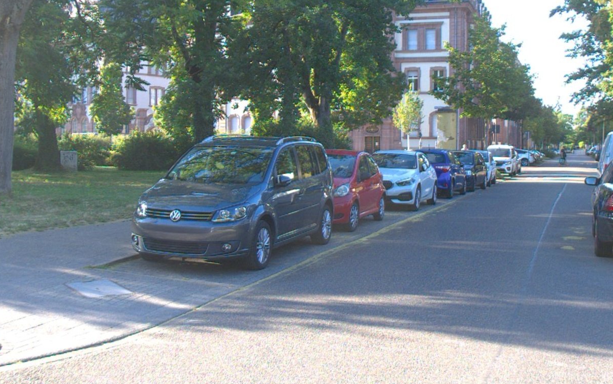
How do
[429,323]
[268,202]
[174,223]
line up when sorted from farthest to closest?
1. [268,202]
2. [174,223]
3. [429,323]

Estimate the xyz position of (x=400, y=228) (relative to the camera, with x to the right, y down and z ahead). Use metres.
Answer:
(1.87, 0.68, 16.38)

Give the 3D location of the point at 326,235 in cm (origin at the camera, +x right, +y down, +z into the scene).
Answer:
(32, 65, 1315)

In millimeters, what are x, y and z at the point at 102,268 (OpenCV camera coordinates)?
(-2525, 903, 10215)

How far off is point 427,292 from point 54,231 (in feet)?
22.9

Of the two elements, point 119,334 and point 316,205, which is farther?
point 316,205

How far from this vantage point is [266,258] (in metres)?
10.7

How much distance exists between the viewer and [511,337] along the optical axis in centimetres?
682

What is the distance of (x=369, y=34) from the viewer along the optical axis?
29402mm

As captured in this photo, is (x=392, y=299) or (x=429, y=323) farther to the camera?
(x=392, y=299)

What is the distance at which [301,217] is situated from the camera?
38.9ft

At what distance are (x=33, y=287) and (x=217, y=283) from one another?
2079 mm

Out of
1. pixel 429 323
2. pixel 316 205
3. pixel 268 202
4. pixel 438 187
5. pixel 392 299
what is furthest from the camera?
pixel 438 187

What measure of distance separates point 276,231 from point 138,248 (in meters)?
1.87

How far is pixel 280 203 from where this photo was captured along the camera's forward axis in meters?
11.0

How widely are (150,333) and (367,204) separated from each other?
31.0 feet

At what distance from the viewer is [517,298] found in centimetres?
849

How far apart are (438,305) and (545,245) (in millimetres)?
5461

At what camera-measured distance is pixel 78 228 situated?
13959 millimetres

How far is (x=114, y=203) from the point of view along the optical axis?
1803 centimetres

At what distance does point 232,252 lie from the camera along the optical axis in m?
10.2

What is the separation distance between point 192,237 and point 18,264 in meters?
2.25

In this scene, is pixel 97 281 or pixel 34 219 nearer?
pixel 97 281
